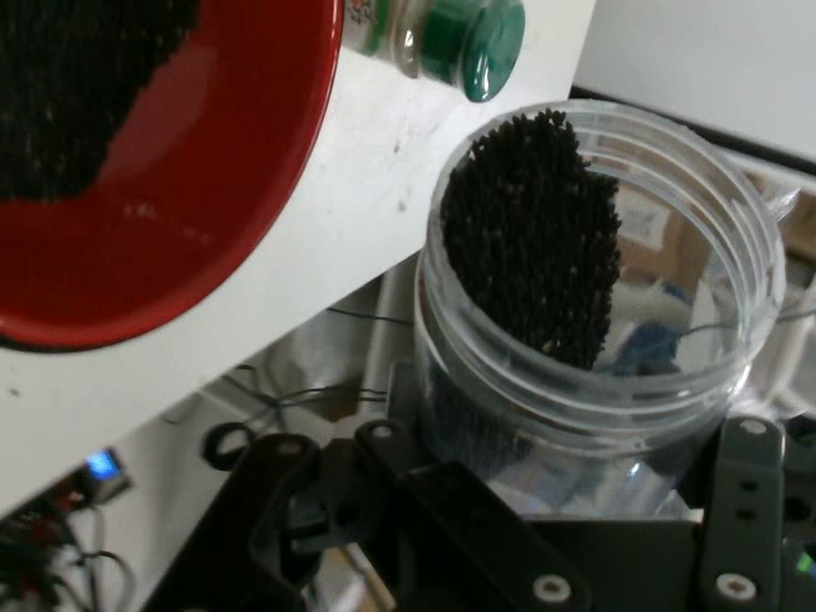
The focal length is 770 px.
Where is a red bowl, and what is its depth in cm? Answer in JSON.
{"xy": [100, 267], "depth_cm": 22.6}
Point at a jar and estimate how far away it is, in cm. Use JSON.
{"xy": [460, 43], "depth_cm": 25.3}
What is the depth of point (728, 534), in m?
0.106
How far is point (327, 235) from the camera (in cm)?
42.2
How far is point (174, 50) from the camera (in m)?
0.258
